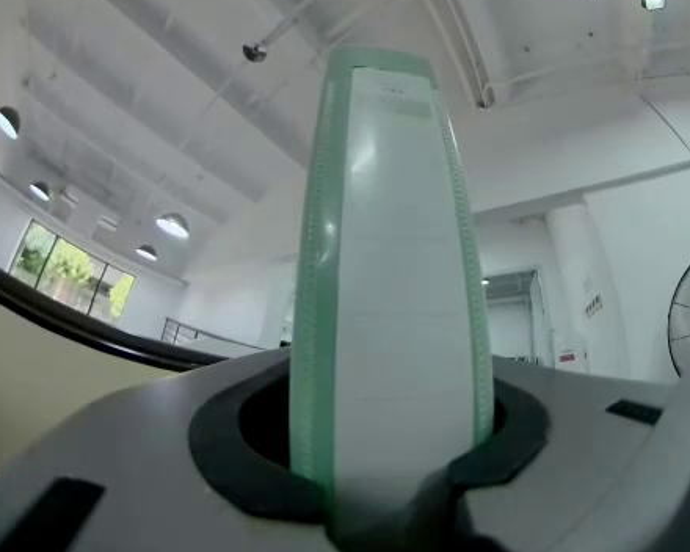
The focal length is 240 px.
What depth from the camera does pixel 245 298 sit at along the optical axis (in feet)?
11.99

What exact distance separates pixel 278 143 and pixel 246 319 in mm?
2576

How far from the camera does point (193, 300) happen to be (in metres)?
4.99

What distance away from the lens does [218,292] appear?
429.8 centimetres

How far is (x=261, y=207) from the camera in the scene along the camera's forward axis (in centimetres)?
398.7

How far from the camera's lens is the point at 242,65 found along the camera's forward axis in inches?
57.70

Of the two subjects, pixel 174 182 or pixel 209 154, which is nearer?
pixel 209 154

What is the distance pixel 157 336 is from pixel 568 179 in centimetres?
784.5

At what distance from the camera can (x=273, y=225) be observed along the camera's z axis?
136.50 inches

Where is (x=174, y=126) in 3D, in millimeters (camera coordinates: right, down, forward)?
(-2643, -2096, 2721)

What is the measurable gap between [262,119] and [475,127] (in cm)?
264.6

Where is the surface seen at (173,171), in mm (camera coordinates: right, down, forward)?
(-3129, -1708, 3507)

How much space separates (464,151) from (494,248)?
1.98 m

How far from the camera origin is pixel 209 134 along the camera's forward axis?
2860 millimetres

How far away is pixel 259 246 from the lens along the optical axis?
3506 millimetres

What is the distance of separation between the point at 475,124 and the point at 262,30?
7.791 feet

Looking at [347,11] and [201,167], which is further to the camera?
[201,167]

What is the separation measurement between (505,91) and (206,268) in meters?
5.91

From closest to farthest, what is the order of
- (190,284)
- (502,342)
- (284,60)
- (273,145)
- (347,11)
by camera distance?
(347,11) < (284,60) < (273,145) < (502,342) < (190,284)

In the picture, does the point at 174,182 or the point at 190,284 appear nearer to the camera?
the point at 174,182

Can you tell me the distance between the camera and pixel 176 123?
267.3 centimetres

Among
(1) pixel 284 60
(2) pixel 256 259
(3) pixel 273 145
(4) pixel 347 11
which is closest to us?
(4) pixel 347 11

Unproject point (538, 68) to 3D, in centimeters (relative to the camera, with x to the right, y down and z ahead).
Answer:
(182.3, -187.8, 123.8)
